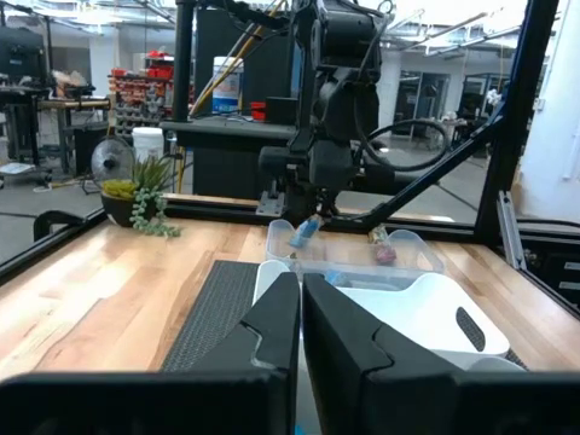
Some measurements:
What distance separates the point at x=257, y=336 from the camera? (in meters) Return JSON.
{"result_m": 0.068}
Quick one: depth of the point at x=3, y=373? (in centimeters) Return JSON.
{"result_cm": 34.4}
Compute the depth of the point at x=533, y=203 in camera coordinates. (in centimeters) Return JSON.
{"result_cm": 303.1}
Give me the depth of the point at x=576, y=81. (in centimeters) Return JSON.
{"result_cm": 270.9}
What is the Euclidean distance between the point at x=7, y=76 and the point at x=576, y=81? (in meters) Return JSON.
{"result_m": 4.439}
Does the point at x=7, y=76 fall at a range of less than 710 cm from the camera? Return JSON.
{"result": true}
